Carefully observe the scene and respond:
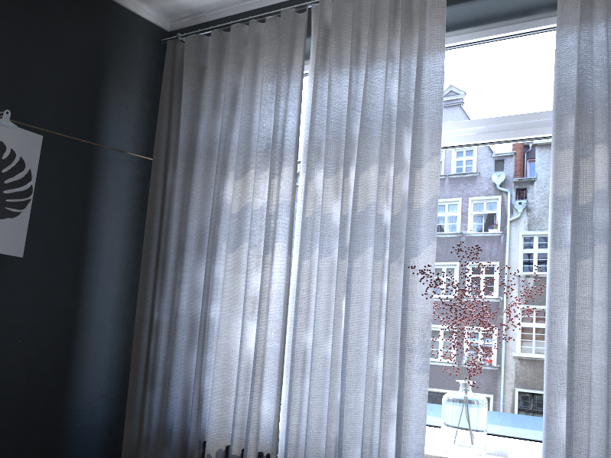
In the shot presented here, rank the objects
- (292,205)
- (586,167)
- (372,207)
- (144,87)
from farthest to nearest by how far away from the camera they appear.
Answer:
1. (144,87)
2. (292,205)
3. (372,207)
4. (586,167)

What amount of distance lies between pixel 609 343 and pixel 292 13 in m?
2.02

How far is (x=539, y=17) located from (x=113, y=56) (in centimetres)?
215

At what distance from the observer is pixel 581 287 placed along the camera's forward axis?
2.24 metres

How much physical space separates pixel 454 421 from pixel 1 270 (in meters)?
2.08

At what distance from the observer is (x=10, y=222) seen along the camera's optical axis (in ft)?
9.85

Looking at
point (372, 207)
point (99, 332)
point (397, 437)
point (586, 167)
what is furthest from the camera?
point (99, 332)

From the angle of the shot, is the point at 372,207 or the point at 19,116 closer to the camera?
the point at 372,207

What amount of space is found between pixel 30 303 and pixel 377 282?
166 cm

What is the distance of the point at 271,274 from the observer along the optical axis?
120 inches

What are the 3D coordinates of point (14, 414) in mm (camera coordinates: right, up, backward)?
(-1331, -849, -3100)

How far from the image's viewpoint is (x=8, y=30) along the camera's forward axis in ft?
10.3

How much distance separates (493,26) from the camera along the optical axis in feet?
9.96

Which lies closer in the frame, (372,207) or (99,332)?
(372,207)

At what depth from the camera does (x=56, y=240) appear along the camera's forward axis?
3318 mm

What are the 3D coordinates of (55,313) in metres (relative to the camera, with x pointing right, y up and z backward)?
(-1.21, -0.41, -3.30)

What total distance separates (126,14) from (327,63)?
52.1 inches

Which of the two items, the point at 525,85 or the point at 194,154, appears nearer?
the point at 525,85

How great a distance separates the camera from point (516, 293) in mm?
2792

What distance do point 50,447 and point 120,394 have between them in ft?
1.50

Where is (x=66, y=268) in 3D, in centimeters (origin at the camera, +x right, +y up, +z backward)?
(-118, -20, -336)

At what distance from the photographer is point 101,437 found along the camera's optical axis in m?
3.49

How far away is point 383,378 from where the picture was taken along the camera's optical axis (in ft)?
8.44
